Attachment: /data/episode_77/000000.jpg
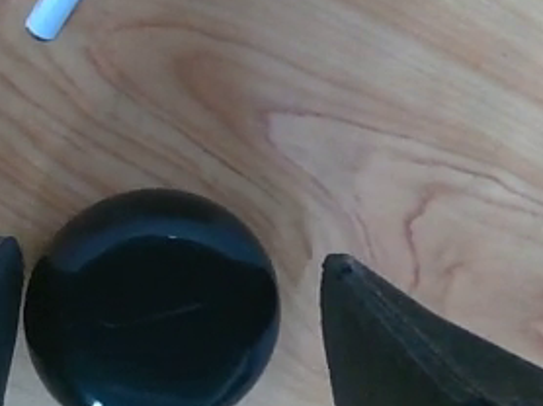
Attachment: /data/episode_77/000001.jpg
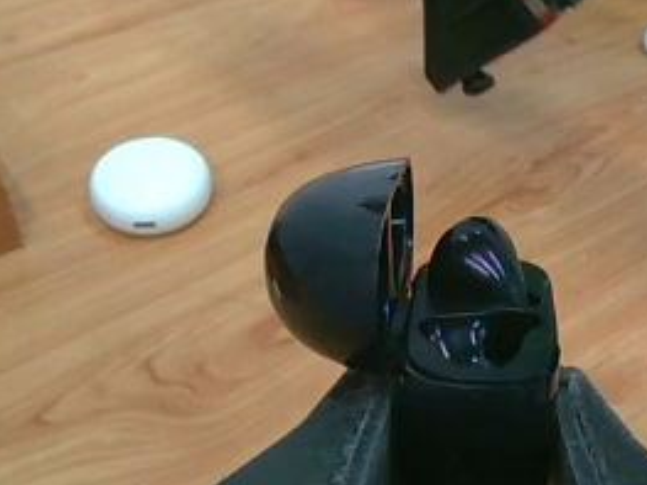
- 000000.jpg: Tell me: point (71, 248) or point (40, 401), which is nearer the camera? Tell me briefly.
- Closer: point (71, 248)
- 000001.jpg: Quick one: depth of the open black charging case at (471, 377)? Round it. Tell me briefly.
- Around 11 cm.
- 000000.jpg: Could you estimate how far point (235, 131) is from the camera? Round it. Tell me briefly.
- About 15 cm from the camera.
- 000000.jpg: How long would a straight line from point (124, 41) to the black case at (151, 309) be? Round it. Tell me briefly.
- Approximately 5 cm.
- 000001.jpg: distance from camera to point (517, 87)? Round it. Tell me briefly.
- 49 cm or so.
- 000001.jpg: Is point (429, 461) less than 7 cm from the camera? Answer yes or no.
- no
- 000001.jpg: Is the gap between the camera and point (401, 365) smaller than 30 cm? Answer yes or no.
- yes
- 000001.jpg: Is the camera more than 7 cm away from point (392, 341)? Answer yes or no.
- yes
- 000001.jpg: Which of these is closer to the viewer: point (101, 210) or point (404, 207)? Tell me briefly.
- That's point (404, 207).
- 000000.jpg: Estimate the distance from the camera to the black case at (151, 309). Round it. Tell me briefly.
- 14 cm or so.
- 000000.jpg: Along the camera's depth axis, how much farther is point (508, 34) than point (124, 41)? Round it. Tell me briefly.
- 2 cm behind.
